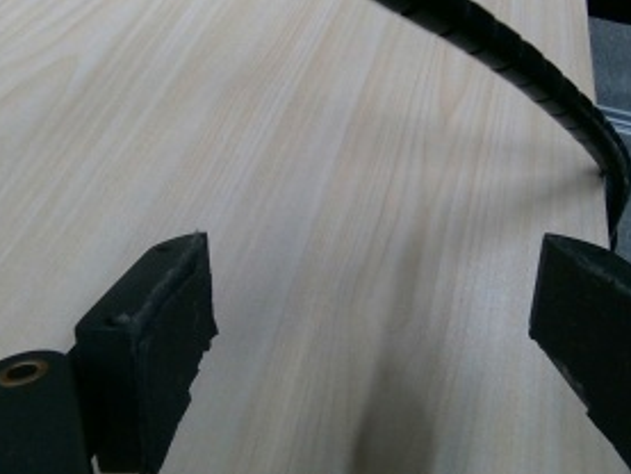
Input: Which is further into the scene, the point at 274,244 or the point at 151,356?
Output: The point at 274,244
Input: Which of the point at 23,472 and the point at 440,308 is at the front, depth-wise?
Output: The point at 23,472
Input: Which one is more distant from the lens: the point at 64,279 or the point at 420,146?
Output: The point at 420,146
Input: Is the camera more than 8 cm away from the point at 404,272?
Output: Yep
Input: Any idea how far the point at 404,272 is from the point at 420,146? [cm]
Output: 6.1 cm
